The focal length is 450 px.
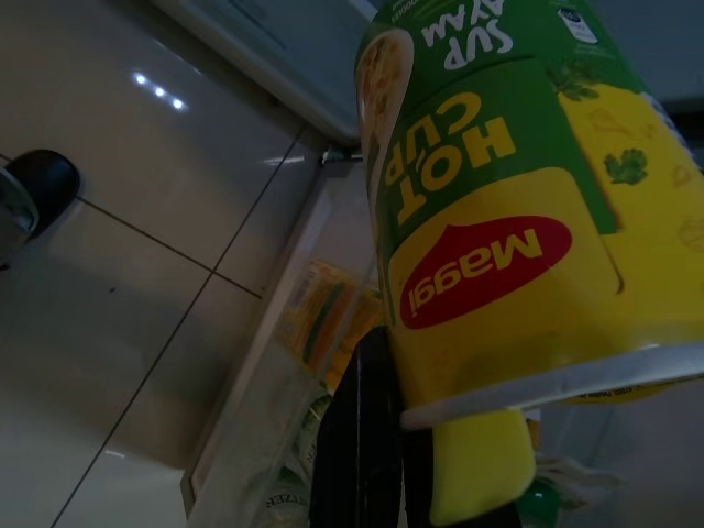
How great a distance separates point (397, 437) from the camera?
0.07 meters

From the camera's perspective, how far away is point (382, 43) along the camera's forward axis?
116 millimetres

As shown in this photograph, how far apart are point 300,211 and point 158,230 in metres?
0.20

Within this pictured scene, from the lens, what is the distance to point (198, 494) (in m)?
0.59

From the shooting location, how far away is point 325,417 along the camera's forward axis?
7.6 cm

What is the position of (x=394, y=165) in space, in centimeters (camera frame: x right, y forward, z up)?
(0.9, 9.1, 1.9)

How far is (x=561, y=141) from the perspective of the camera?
0.230 ft

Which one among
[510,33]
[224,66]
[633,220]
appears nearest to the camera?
[633,220]

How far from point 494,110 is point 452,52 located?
22 millimetres

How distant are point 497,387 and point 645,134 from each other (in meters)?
0.05

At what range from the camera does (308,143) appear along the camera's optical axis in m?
0.65

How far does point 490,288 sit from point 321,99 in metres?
0.54

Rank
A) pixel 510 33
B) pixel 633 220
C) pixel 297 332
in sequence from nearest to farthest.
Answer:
pixel 633 220, pixel 510 33, pixel 297 332

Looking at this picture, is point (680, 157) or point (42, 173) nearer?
point (680, 157)

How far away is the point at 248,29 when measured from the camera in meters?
0.50

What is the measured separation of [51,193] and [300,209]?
1.009 ft

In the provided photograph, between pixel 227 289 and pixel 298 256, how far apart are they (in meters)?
0.13

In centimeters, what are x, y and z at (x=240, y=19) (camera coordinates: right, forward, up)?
(-12.3, 48.9, 26.4)

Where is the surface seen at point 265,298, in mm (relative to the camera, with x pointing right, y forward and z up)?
(-121, 620, -56)

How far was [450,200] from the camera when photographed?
7.4cm

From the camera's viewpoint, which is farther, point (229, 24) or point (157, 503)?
point (157, 503)

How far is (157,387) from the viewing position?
1.987ft

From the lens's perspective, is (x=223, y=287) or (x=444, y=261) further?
(x=223, y=287)
